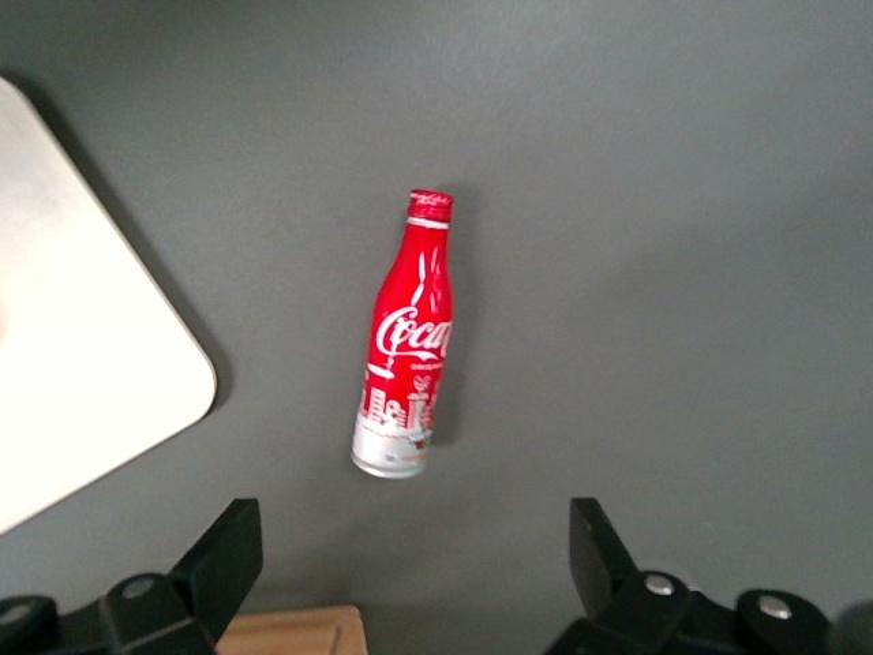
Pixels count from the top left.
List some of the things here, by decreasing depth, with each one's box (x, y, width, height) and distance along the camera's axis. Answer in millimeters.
1. white board: [0, 79, 216, 455]; 371 mm
2. red coca-cola bottle: [352, 190, 101, 288]; 321 mm

